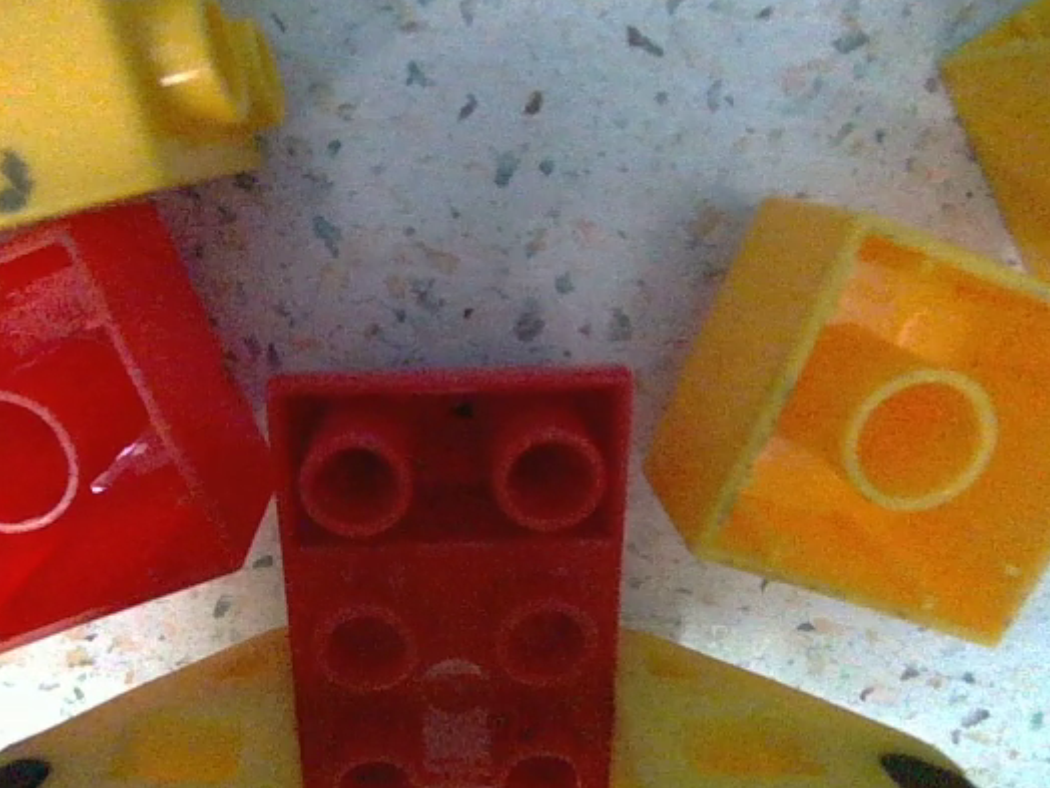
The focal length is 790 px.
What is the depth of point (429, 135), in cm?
7.8
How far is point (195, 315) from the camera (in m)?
0.08
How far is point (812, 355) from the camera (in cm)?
7.3
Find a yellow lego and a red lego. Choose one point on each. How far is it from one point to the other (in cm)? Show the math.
Yellow lego: at (870, 440), depth ≈ 7.3 cm
Red lego: at (37, 460), depth ≈ 7.0 cm
Difference across the image ≈ 7.7 cm
Depth difference = 7.3 - 7.0 = 0.3 cm
Total distance = sqrt(difference across the image^2 + depth difference^2) = sqrt(7.7^2 + 0.3^2) = 7.7 cm
